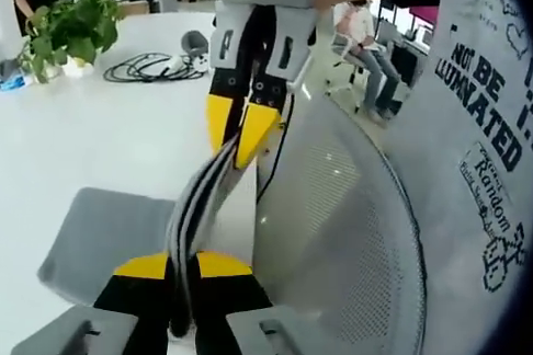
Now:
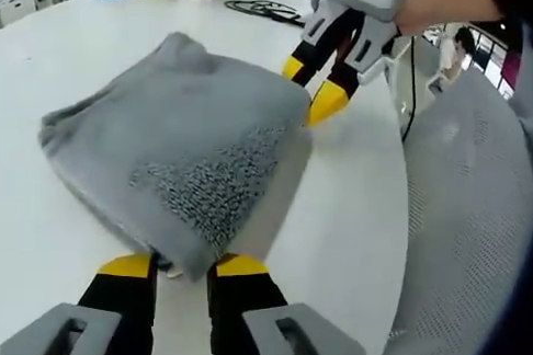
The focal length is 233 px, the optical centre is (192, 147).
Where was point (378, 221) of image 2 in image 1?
hidden
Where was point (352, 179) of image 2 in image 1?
hidden
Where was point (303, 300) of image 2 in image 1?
hidden
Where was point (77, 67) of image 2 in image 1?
[4, 199]
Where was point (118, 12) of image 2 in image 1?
[19, 117]
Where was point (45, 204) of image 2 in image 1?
[27, 306]
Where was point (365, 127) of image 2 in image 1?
hidden
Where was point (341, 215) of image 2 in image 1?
hidden
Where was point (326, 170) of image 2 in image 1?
hidden
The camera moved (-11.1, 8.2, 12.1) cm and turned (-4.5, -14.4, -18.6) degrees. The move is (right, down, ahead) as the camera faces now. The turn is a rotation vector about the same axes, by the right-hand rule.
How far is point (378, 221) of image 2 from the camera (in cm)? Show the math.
In image 1: hidden, so can't triangulate
Estimated depth ≈ 14.4 cm
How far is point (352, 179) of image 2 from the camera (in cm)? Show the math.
In image 1: hidden, so can't triangulate
Estimated depth ≈ 17.6 cm
